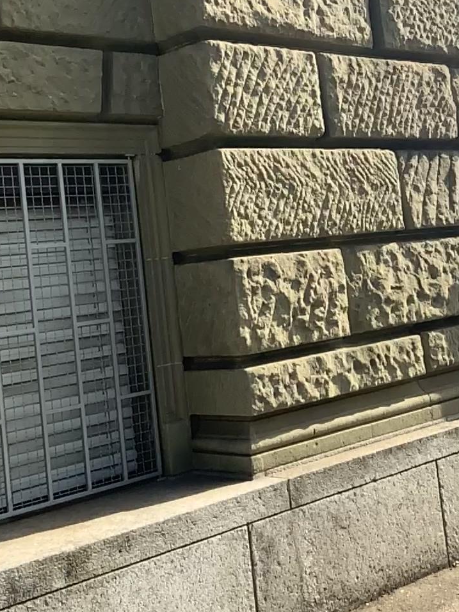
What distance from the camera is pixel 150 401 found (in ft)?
16.6

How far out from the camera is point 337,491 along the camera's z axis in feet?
15.6

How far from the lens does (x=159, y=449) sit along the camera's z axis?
16.5ft

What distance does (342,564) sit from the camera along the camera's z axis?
479 cm

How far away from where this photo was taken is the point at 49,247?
4727 mm

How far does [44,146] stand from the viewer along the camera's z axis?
4570 millimetres

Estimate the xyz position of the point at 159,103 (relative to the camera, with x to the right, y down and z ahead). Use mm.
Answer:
(-329, -954, 4802)

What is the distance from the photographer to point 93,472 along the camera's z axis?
15.9 ft

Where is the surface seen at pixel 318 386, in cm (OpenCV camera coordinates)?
(43, 39, 498)

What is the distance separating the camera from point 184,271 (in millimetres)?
4869

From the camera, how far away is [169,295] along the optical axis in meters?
4.92
